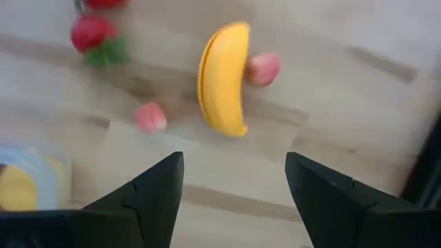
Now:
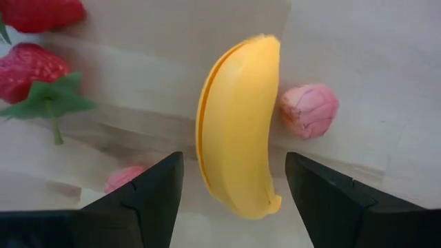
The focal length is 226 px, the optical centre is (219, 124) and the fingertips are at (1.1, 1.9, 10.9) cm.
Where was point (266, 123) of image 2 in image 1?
[239, 79]
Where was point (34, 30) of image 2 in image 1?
[96, 7]
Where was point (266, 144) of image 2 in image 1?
[239, 94]
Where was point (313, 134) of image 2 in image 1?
[265, 83]
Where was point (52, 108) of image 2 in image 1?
[106, 59]
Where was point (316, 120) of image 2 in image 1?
[267, 74]
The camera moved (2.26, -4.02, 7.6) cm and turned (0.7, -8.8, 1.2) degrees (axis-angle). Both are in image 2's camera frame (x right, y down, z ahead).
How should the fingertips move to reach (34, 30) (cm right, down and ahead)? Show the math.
In image 1: (96, 7)
Lens distortion: small
With the camera's turn undone = (96, 7) rotated by (-0.7, 8.8, -1.2) degrees = (136, 20)
Parallax in x = 136 - 34 = 102 px
Pixels from centre = 136 - 219 = -83 px
Depth = (focal length × move right - pixels from centre × move ahead) / parallax = (226 × 2.26 - (-83) × 7.6) / 102 = (510.76 - (-630.8)) / 102 = 1141.56 / 102 = 11.2 cm
Right of the camera = (x - centre x) × depth / focal length = (34 - 219) × 11.2 / 226 = -9.2 cm
Down from the camera = (y - centre y) × depth / focal length = (30 - 124) × 11.2 / 226 = -4.7 cm
Offset = (right, down, depth) - fingertips = (-9.2, -4.7, 11.2) - (1.1, 1.9, 10.9) = (-10.3, -6.6, 0.3) cm
Between the fingers? no
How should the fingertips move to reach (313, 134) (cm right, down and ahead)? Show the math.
In image 1: (265, 83)
Lens distortion: small
With the camera's turn undone = (265, 83) rotated by (-0.7, 8.8, -1.2) degrees = (302, 83)
Parallax in y = 83 - 134 = -51 px
Pixels from centre = 83 - 124 = -41 px
Depth = (focal length × move down - pixels from centre × move ahead) / parallax = (226 × (-4.02) - (-41) × 7.6) / (-51) = (-908.52 - (-311.6)) / (-51) = -596.92 / (-51) = 11.7 cm
Right of the camera = (x - centre x) × depth / focal length = (313 - 219) × 11.7 / 226 = 4.9 cm
Down from the camera = (y - centre y) × depth / focal length = (134 - 124) × 11.7 / 226 = 0.5 cm
Offset = (right, down, depth) - fingertips = (4.9, 0.5, 11.7) - (1.1, 1.9, 10.9) = (3.8, -1.4, 0.8) cm
Between the fingers? maybe
